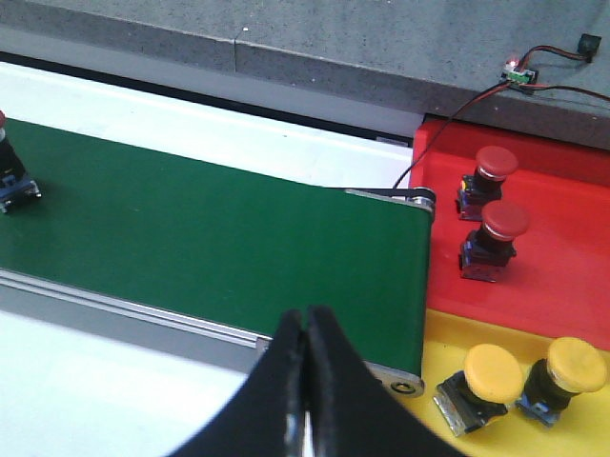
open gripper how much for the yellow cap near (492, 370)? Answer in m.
0.036
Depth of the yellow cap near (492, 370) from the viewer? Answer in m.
0.298
